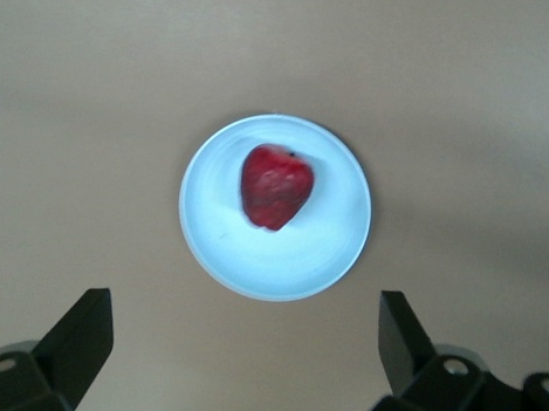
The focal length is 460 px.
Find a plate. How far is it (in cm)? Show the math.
Pixel: (289, 264)
Edges: (179, 207), (370, 207)
Apparent size = 370 - 179 = 191 px
True size ~ 20.1 cm
Depth = focal length * true size / apparent size = 460 * 20.1 / 191 = 48.4 cm
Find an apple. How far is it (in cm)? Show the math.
Pixel: (276, 182)
Edges: (249, 219), (294, 152)
Apparent size = sqrt((294 - 249)**2 + (219 - 152)**2) = 81 px
True size ~ 7.7 cm
Depth = focal length * true size / apparent size = 460 * 7.7 / 81 = 43.7 cm
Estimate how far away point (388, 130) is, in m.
0.47
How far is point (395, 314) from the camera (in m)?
0.13
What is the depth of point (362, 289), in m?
0.50
